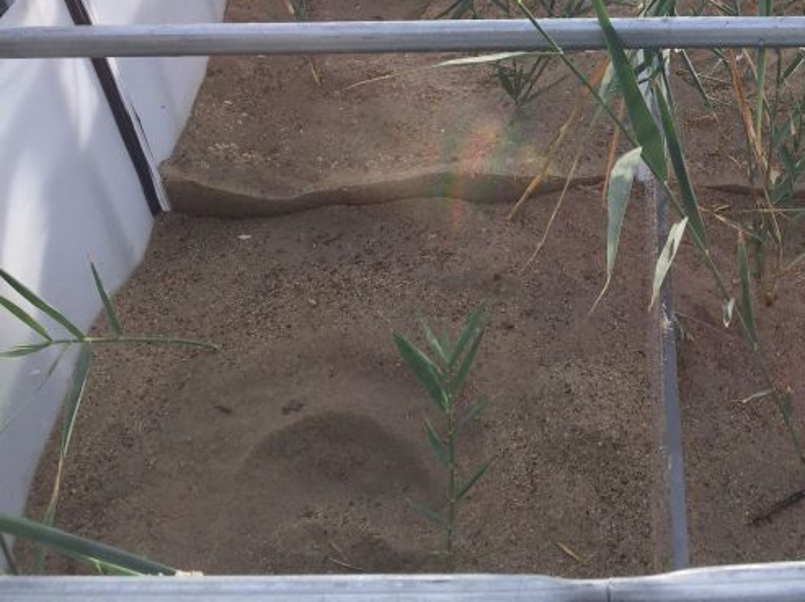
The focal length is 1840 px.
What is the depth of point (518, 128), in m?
2.112
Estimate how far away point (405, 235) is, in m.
1.994
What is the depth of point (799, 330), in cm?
189.6
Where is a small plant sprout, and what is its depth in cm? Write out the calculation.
Pixel: (449, 408)
Opposite edges: (446, 336), (453, 555)
Size in pixels = √((453 - 446)² + (555 - 336)²) = 219 px
Actual size ≈ 19.1 cm
Distance from the camera = focal length × actual size / size in pixels = 1840 × 19.1 / 219 = 160.5 cm
